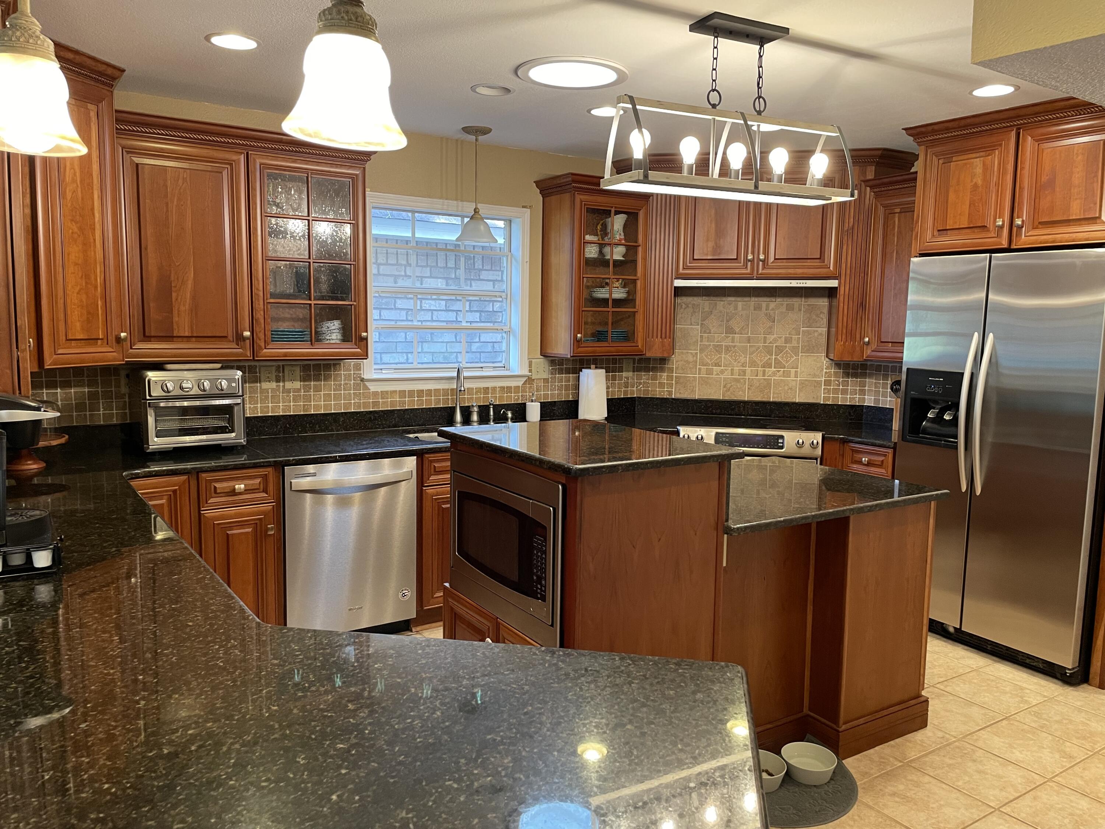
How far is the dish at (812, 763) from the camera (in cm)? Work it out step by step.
Edge pixels: (783, 758), (837, 758)
Actual size ≈ 18.0 cm
Size in pixels = 837 - 783 = 54 px
Focal length ≈ 830 px
Depth = focal length * actual size / size in pixels = 830 * 18.0 / 54 = 276.7 cm
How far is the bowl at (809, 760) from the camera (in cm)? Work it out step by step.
Edge pixels: (783, 759), (837, 759)
Actual size ≈ 17.9 cm
Size in pixels = 837 - 783 = 54 px
Depth = focal length * actual size / size in pixels = 830 * 17.9 / 54 = 275.1 cm
